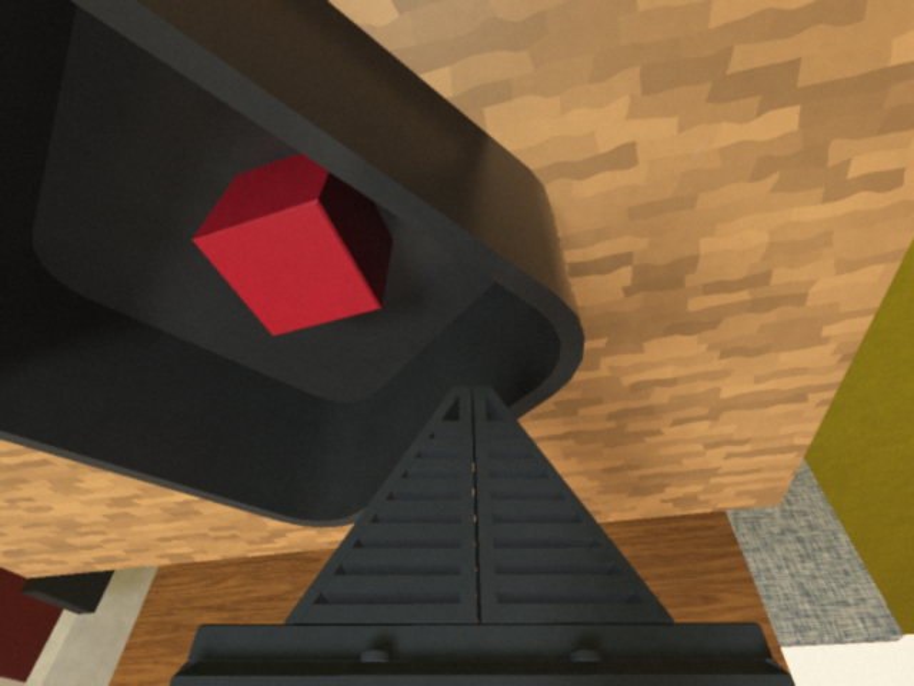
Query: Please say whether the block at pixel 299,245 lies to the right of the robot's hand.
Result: nope
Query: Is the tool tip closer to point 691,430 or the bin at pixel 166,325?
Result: the bin at pixel 166,325
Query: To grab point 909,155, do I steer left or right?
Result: right
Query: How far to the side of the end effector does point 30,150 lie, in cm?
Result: left by 15.7 cm
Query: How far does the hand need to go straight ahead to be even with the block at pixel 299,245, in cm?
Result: 6.1 cm
